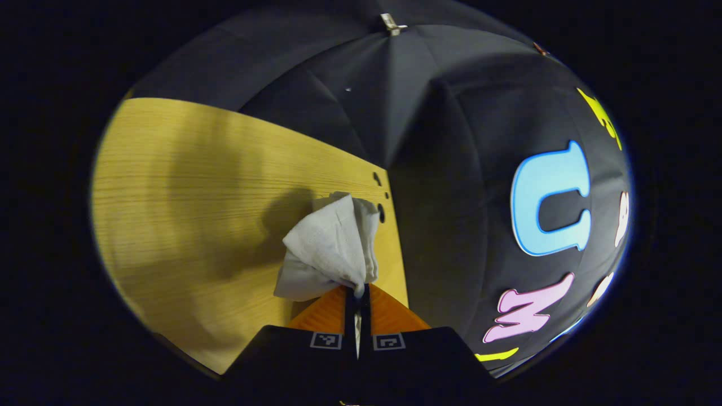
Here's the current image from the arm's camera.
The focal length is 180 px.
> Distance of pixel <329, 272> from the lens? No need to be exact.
0.12 m
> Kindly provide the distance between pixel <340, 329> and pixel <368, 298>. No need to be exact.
0.04 m
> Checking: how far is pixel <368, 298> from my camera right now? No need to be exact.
0.10 m
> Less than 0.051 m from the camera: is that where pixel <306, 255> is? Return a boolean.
false
